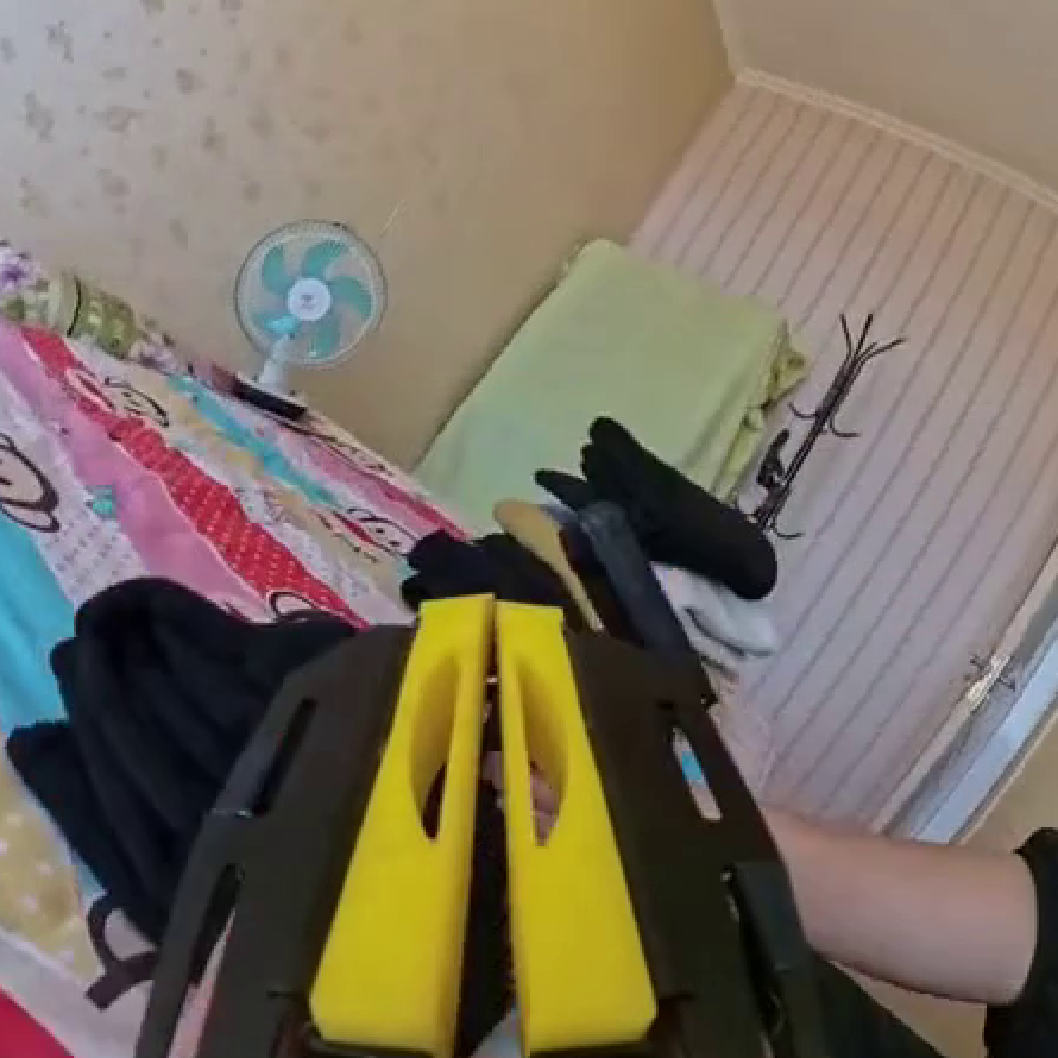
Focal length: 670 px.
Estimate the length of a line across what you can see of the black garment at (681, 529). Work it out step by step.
Real span: about 29.4 cm
Opposite edges: (581, 456), (769, 593)
Span in the image = sqrt((769 - 581)^2 + (593 - 456)^2) = 233 px
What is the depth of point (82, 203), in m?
1.025
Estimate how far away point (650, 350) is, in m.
2.008
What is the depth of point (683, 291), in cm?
201.0
